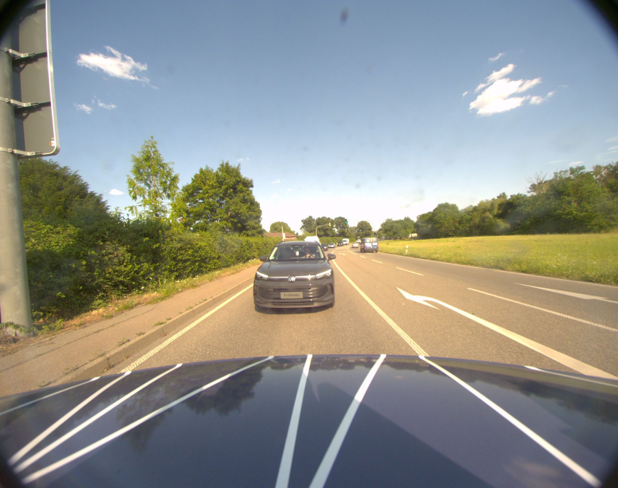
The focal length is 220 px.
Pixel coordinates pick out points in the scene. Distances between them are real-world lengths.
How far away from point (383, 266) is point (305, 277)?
1061 cm

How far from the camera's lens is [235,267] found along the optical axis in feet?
44.0

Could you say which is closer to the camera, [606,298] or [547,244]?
[606,298]

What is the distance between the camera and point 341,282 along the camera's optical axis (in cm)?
907

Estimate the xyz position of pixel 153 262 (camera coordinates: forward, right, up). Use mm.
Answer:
(7343, -5302, -549)

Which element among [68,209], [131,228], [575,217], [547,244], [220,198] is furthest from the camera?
[575,217]

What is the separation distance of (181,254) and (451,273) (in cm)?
1191

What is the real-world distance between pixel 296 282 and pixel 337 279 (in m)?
5.68

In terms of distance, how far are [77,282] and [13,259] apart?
5.07 feet

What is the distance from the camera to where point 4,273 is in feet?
11.1

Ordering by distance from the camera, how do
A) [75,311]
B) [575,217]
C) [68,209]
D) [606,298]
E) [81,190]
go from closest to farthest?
1. [75,311]
2. [606,298]
3. [68,209]
4. [81,190]
5. [575,217]

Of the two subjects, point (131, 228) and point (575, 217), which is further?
point (575, 217)

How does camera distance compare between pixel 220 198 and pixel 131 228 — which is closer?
pixel 131 228

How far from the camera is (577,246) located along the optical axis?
1614 cm

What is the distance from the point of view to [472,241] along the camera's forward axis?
2920cm

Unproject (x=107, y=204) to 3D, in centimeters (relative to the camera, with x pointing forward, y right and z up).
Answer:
(1402, -1310, 268)

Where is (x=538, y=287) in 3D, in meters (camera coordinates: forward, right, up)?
(6.81, 7.15, -1.30)

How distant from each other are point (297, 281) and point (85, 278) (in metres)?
5.14

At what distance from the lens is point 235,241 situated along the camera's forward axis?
15.8 m

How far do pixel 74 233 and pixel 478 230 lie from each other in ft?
325

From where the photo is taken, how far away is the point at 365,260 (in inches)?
731

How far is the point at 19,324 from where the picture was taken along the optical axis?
3.49 metres

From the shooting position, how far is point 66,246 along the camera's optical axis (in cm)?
496
